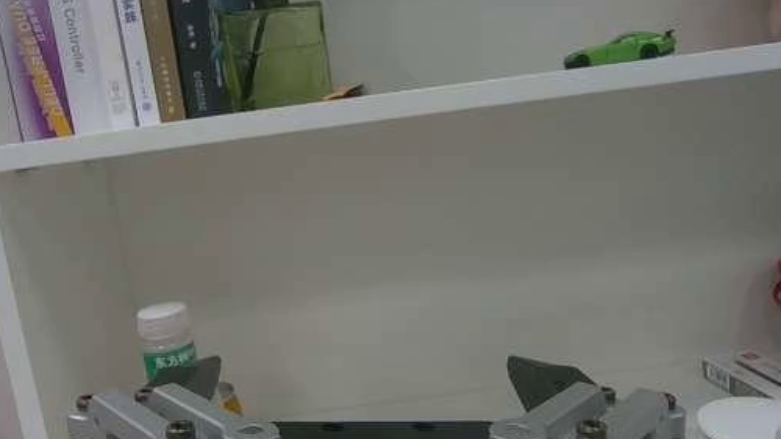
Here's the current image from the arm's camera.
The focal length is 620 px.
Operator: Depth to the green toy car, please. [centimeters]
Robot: 47.4 cm
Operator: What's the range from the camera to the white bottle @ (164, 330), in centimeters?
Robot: 47.5 cm
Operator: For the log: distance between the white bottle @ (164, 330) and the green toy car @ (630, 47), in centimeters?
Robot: 42.2 cm
